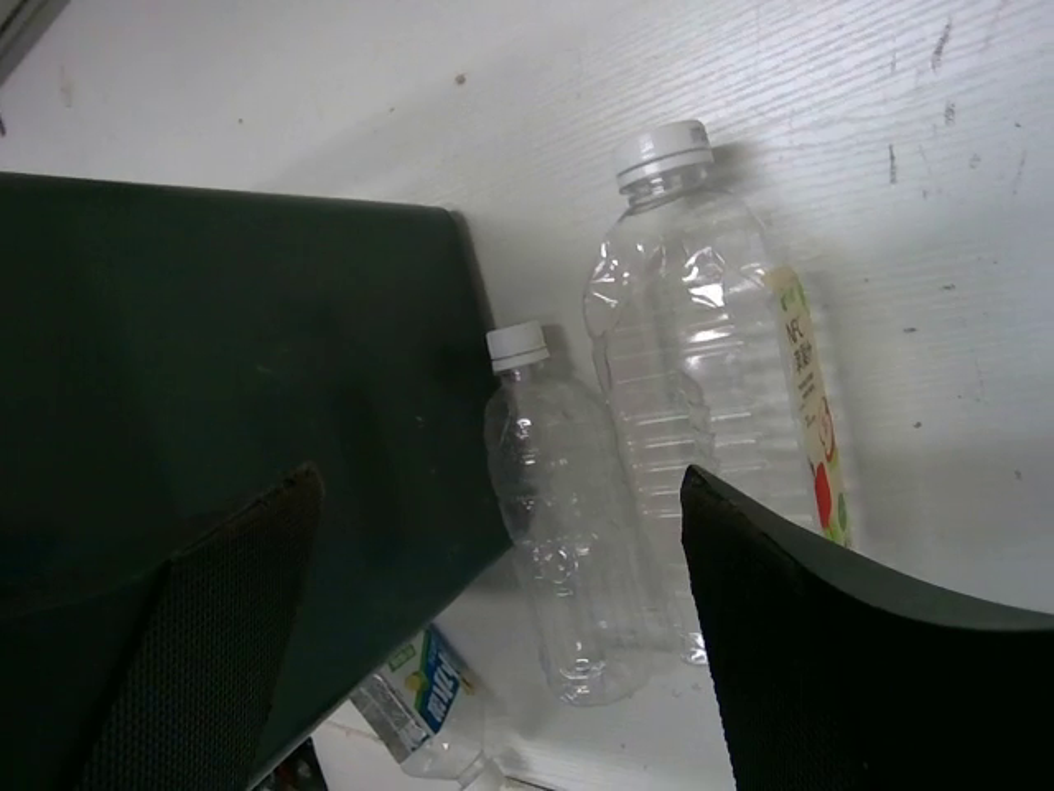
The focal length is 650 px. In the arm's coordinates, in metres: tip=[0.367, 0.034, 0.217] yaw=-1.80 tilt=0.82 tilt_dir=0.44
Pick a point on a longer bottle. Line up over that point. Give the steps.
Longer bottle: at (700, 325)
Going straight down, the gripper lands at: (709, 365)
Error right in the picture ~ -0.005 m
Error up in the picture ~ 0.016 m
Picture right, in the arm's axes = (cos(yaw), sin(yaw)) = (cos(-1.80), sin(-1.80)) = (-0.227, -0.974)
Picture up, in the arm's axes = (-sin(yaw), cos(yaw)) = (0.974, -0.227)
Move = error right * picture right + error up * picture up = -0.005 * (-0.227, -0.974) + 0.016 * (0.974, -0.227) = (0.017, 0.001) m
New position = tip + move = (0.367, 0.034) + (0.017, 0.001) = (0.384, 0.035) m
Distance to move = sqrt(0.017**2 + 0.001**2) = 0.017 m
Already lined up (within 0.02 m)? 0.017 < 0.02, so yes
